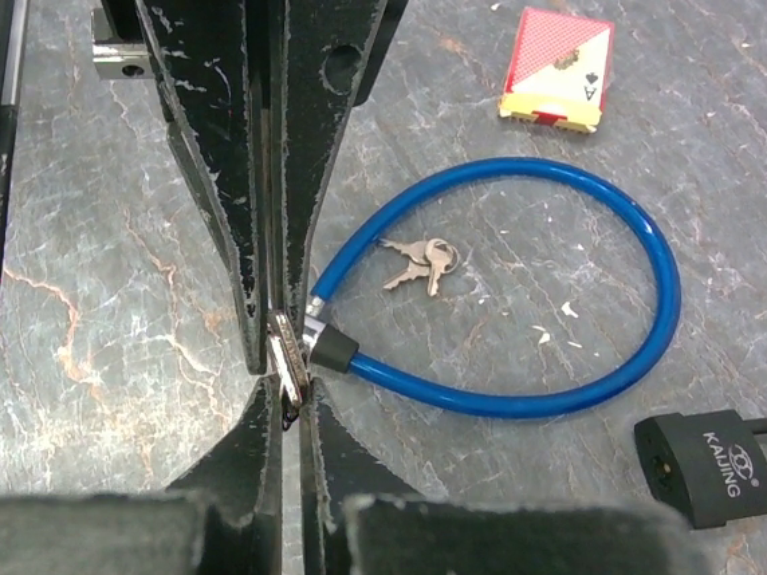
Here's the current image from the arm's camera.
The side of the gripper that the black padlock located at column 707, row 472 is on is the right.
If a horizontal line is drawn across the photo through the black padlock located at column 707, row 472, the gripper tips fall above it.
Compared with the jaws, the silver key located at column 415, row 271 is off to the right.
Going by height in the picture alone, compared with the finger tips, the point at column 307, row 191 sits higher.
